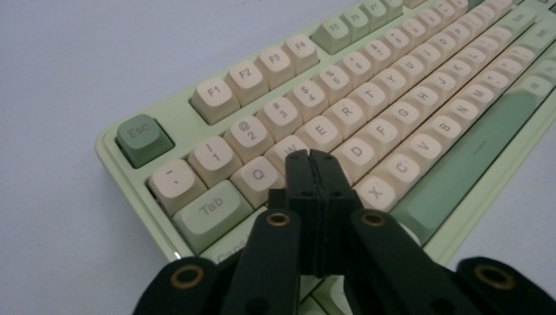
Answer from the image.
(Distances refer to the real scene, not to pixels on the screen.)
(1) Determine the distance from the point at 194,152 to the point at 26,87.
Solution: 14.6 cm
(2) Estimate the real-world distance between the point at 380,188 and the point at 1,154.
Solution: 19.8 cm
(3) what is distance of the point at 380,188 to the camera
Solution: 12.2 cm
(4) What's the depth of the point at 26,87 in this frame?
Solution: 18.1 cm
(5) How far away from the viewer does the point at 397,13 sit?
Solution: 19.4 cm
